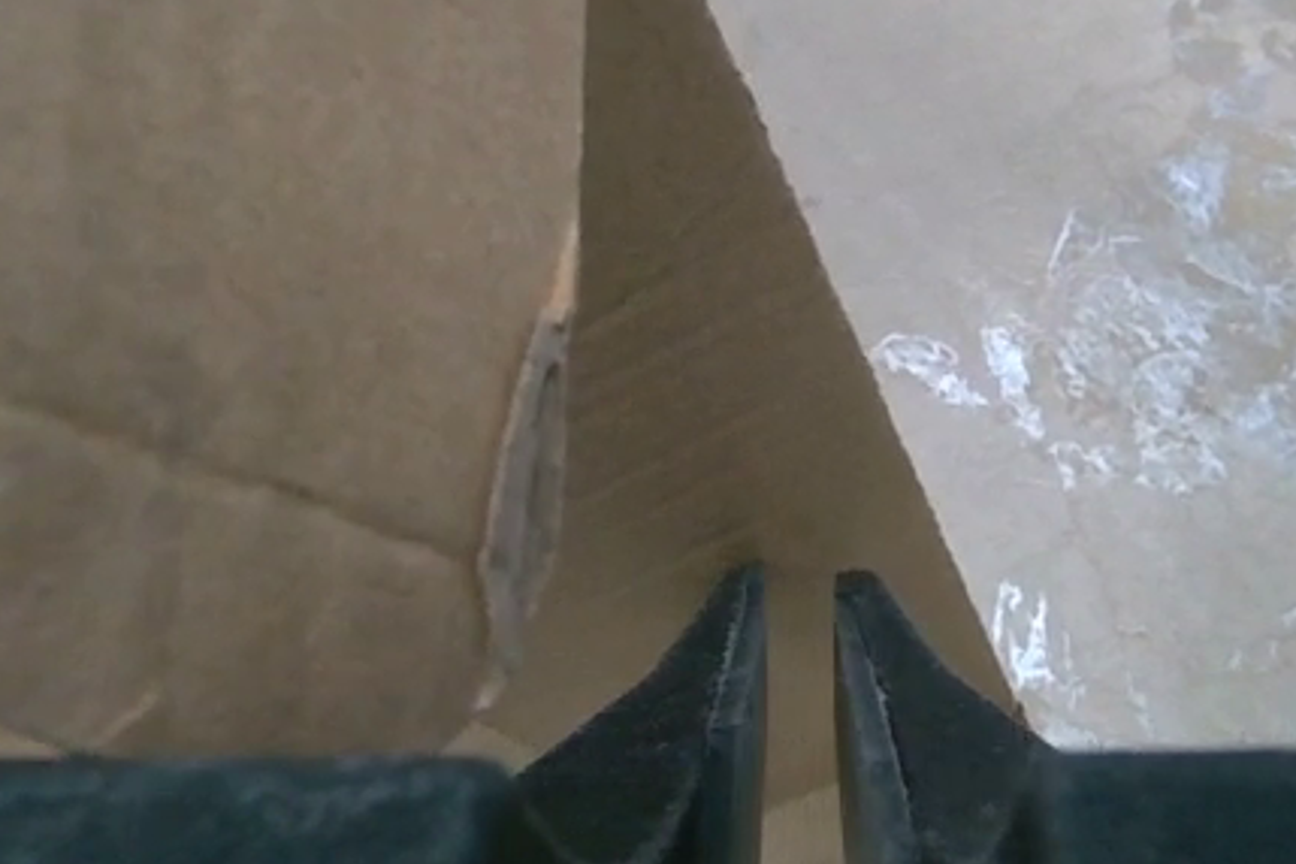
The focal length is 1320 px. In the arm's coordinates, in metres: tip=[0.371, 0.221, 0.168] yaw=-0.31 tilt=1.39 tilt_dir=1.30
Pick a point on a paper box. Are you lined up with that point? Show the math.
Paper box: pixel (176, 300)
Going straight down, the gripper lands at: (952, 838)
Gap right in the picture ≈ -0.014 m
Gap up in the picture ≈ -0.020 m (as if seen from straight overhead; perspective puts the point's pixel above the landing spot)
Picture right, in the arm's axes = (cos(yaw), sin(yaw)) = (cos(-0.31), sin(-0.31)) = (0.952, -0.305)
Picture up, in the arm's axes = (-sin(yaw), cos(yaw)) = (0.305, 0.952)
Move = gap right · picture right + gap up · picture up = -0.014 · (0.952, -0.305) + (-0.020) · (0.305, 0.952) = (-0.019, -0.015) m
New position = tip + move = (0.371, 0.221) + (-0.019, -0.015) = (0.352, 0.206) m
Length of the move = √((-0.019)² + (-0.015)²) = 0.024 m
Lined up (within 0.02 m)? 0.024 ≥ 0.02, so no
